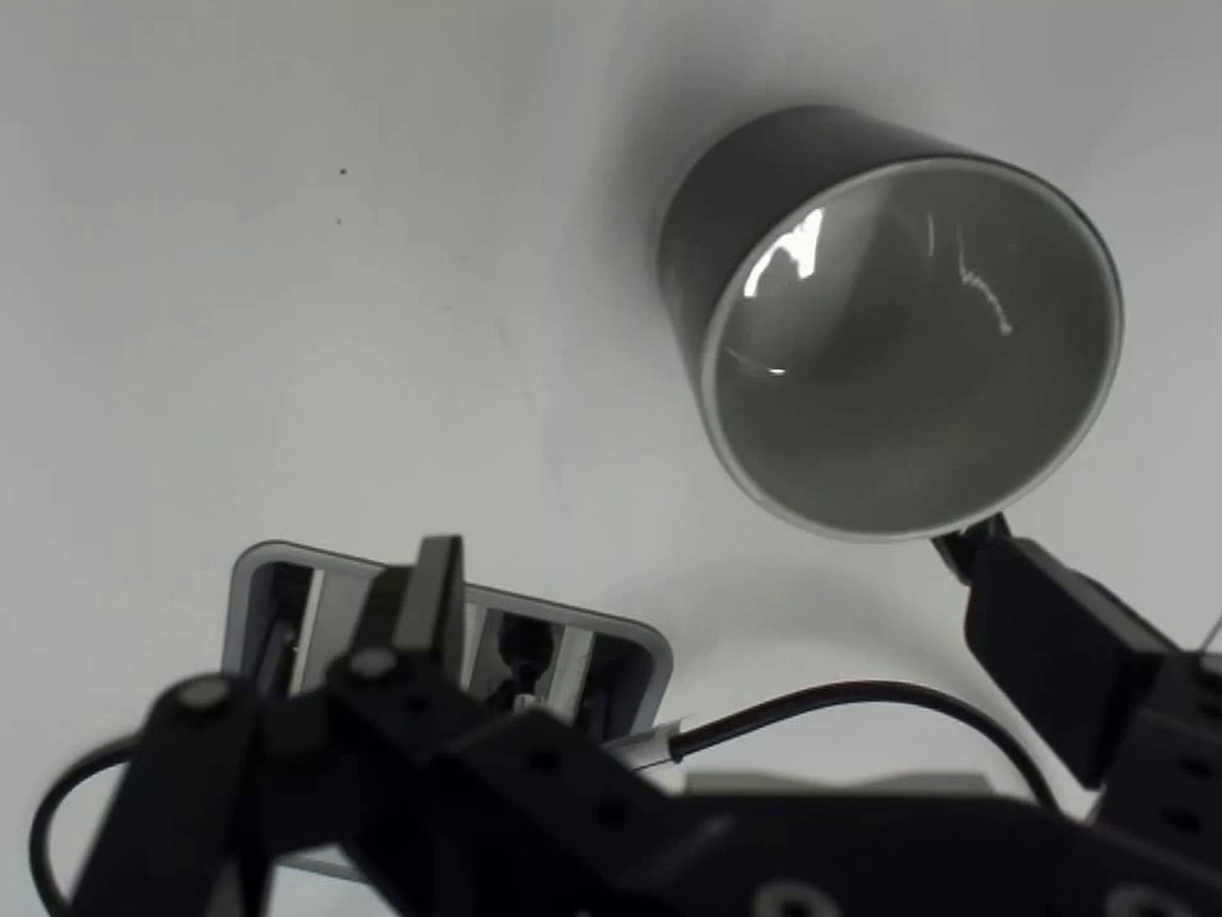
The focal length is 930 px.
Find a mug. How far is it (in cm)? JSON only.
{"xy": [898, 343], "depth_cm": 25.6}
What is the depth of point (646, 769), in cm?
33.5
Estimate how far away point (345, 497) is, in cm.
31.4
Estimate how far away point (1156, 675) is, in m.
0.118
